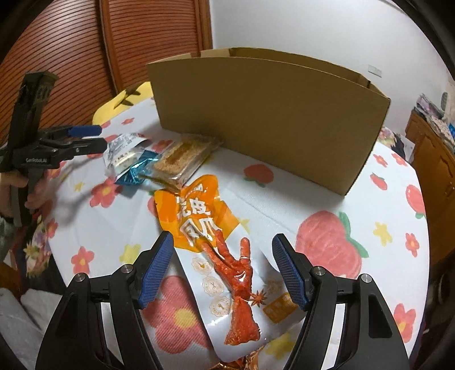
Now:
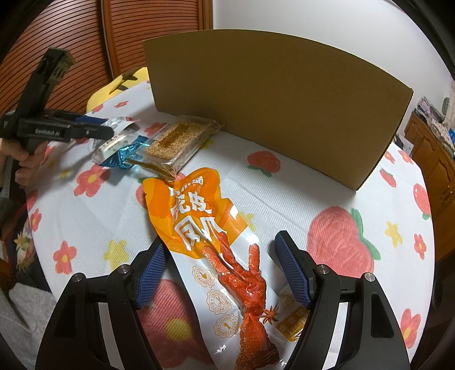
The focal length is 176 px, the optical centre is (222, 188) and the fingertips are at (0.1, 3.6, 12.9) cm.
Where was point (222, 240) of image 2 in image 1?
[218, 237]
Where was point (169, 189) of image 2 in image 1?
[175, 197]
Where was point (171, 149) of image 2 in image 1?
[177, 165]
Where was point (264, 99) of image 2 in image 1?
[255, 119]
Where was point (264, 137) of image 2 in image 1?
[258, 151]
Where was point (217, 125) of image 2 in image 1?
[217, 143]
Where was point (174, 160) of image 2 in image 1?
[180, 175]
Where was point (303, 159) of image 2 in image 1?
[293, 170]
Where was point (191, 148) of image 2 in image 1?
[194, 164]
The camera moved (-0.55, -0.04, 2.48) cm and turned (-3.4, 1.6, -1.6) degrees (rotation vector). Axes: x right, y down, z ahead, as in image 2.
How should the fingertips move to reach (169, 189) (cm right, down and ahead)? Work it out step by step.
Match in image 1: (175, 197)
Lens distortion: small
Corrected for the turn = (175, 197) rotated by (3.4, -1.6, 1.6) degrees = (170, 185)
Disparity in y = 185 - 189 = -4 px, too small to triangulate
Depth ≈ 13.9 cm
Right of the camera = (x - centre x) · depth / focal length = (169 - 222) · 13.9 / 176 = -4.2 cm
Down from the camera = (y - centre y) · depth / focal length = (189 - 188) · 13.9 / 176 = 0.1 cm
Offset = (right, down, depth) - fingertips = (-4.2, 0.1, 13.9) - (0.1, 3.6, 12.9) = (-4.3, -3.5, 1.0) cm
Between the fingers? no
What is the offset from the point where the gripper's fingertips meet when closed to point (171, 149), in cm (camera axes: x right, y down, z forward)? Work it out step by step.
Match in image 1: (177, 165)
Lens distortion: small
Corrected for the turn = (177, 165) rotated by (3.4, -1.6, 1.6) degrees = (172, 153)
Disparity in y = 153 - 149 = 4 px, too small to triangulate
Depth ≈ 15.6 cm
Right of the camera ≈ -4.7 cm
Down from the camera ≈ -3.6 cm
Offset = (right, down, depth) - fingertips = (-4.7, -3.6, 15.6) - (0.1, 3.6, 12.9) = (-4.8, -7.2, 2.7) cm
Between the fingers? no
